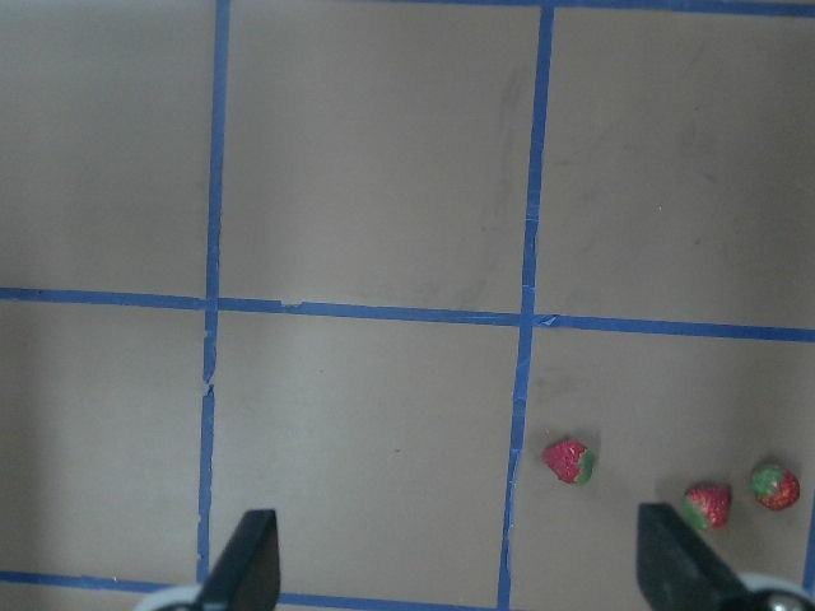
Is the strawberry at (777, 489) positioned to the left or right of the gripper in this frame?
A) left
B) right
B
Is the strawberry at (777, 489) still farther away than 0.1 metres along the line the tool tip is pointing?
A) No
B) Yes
B
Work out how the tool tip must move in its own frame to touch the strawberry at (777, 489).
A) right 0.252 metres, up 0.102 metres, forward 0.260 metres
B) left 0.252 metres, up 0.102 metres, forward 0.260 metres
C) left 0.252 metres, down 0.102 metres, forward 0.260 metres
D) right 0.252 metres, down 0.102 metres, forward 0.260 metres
D
